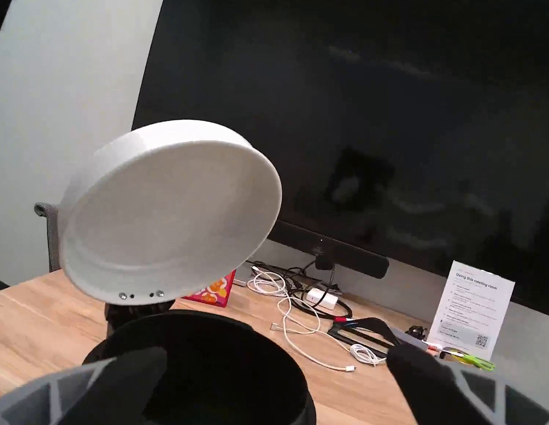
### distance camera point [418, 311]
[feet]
4.1

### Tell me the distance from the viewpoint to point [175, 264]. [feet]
1.1

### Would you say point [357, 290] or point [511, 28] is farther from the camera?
point [357, 290]

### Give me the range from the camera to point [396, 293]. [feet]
4.2

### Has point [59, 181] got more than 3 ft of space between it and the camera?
yes

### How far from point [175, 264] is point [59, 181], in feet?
5.4

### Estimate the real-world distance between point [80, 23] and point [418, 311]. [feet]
6.2

